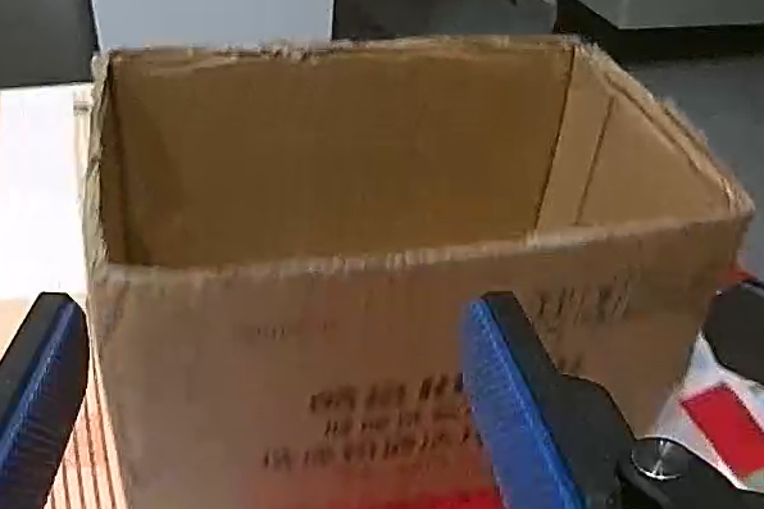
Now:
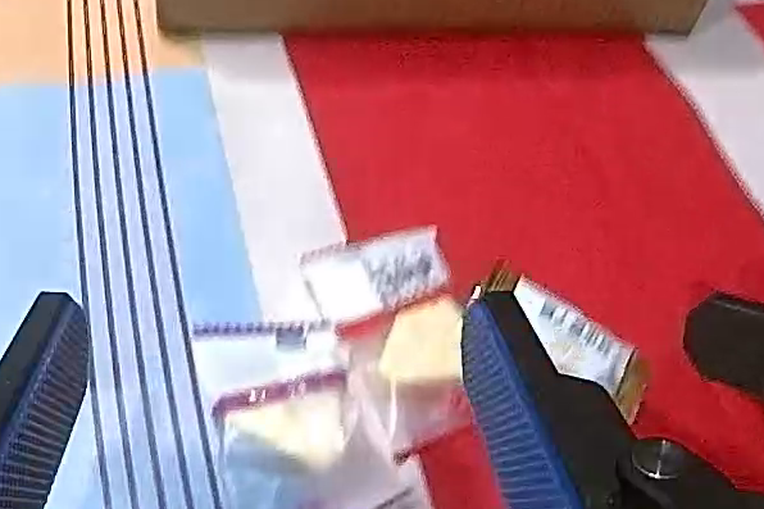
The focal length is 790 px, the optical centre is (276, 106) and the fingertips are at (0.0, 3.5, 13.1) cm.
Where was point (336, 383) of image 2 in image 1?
out of view
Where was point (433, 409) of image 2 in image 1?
out of view
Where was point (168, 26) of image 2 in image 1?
out of view
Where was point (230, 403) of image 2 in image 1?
out of view
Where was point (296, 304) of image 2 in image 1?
out of view
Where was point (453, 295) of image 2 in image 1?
out of view
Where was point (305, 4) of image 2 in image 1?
[263, 508]
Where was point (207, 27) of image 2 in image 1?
out of view
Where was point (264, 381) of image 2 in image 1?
out of view
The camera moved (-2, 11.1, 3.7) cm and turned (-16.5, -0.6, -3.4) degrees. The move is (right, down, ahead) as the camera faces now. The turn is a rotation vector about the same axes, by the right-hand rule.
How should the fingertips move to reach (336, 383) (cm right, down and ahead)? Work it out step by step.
Match in image 1: out of view, so can't triangulate
Depth: about 18.9 cm
Right of the camera: about 1.5 cm
Down from the camera: about 7.0 cm
Offset = (right, down, depth) - fingertips = (1.5, 7.0, 18.9) - (0.0, 3.5, 13.1) = (1.5, 3.5, 5.8) cm
Between the fingers? no
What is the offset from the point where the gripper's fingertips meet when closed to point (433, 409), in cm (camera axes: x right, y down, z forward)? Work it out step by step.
Match in image 1: out of view, so can't triangulate
Depth: about 18.9 cm
Right of the camera: about 4.0 cm
Down from the camera: about 7.8 cm
Offset = (right, down, depth) - fingertips = (4.0, 7.8, 18.9) - (0.0, 3.5, 13.1) = (4.0, 4.3, 5.8) cm
Between the fingers? no
